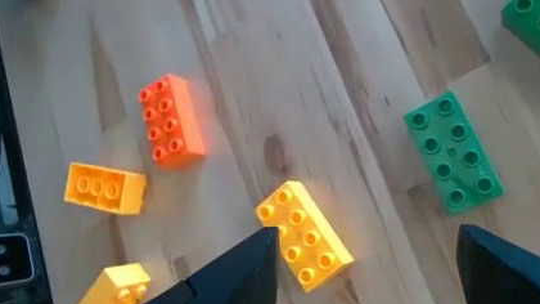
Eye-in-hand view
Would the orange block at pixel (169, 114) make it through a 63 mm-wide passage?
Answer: yes
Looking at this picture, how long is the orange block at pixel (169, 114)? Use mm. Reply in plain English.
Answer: Looks like 68 mm.
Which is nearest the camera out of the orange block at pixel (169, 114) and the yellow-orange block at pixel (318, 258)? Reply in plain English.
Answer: The yellow-orange block is nearer.
